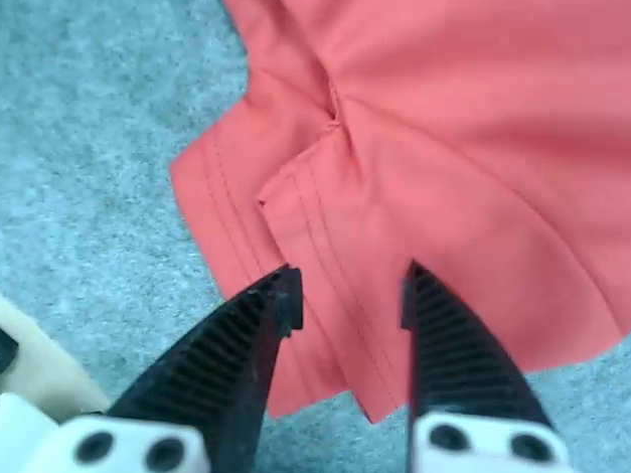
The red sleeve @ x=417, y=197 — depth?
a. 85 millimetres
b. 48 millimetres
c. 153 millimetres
c
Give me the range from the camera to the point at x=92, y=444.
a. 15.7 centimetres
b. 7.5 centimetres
b
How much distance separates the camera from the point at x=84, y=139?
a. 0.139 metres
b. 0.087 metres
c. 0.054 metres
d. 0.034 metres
a
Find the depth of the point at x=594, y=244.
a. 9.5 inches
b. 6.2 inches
b
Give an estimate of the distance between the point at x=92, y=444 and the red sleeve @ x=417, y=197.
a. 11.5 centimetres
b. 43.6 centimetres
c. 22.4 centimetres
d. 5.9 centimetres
a
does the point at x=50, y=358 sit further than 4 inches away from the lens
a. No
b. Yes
b
